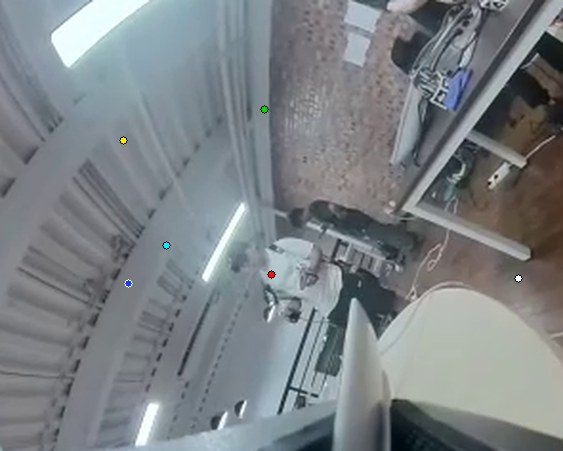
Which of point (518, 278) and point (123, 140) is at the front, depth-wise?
point (518, 278)
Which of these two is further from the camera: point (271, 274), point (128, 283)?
point (128, 283)
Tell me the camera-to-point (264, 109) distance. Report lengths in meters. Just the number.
3.72
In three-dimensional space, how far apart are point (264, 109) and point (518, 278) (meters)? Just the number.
3.43
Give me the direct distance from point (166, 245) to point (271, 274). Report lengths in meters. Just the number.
1.50
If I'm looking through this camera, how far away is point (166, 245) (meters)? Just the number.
3.16
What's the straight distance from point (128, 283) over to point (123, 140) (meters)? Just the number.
1.36
